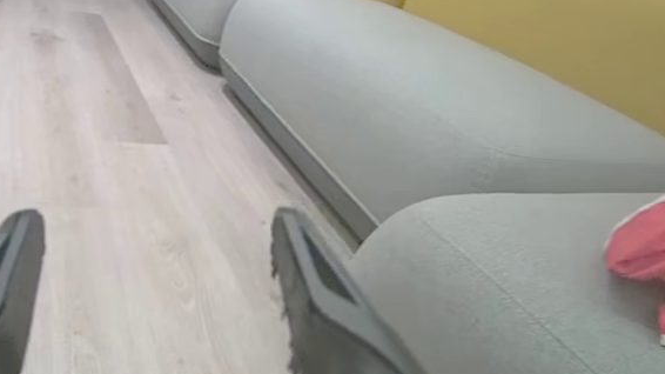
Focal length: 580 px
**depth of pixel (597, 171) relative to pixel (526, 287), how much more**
~0.463 meters

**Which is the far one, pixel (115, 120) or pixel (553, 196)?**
pixel (115, 120)

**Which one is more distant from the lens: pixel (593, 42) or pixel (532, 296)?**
pixel (593, 42)

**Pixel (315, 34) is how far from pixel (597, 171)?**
~0.663 meters

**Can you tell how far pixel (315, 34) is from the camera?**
~1.407 meters

